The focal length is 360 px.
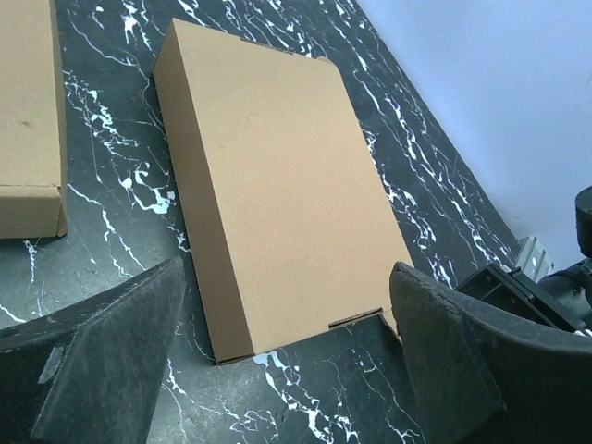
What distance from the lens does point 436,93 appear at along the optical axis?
2.152 ft

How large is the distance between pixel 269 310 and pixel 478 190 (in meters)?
0.532

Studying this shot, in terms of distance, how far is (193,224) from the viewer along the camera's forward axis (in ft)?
0.894

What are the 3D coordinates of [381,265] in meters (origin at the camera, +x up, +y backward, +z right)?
(-0.035, -0.307, 0.078)

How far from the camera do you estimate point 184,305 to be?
0.870 ft

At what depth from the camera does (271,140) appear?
0.954ft

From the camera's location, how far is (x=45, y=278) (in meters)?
0.223

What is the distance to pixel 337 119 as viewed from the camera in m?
0.353

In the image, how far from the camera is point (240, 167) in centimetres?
26.3

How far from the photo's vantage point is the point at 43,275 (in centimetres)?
22.3

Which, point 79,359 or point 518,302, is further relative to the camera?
point 518,302

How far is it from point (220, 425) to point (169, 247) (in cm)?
13.2

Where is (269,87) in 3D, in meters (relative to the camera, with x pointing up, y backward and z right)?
(0.119, -0.314, -0.017)

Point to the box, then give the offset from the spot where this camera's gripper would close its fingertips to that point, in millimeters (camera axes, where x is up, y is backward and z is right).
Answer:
(277, 185), offset (49, -127, -7)

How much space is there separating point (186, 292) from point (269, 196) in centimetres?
9.5

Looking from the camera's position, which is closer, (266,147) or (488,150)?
(266,147)

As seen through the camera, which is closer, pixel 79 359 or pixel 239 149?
pixel 79 359

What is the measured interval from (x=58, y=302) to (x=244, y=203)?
132mm
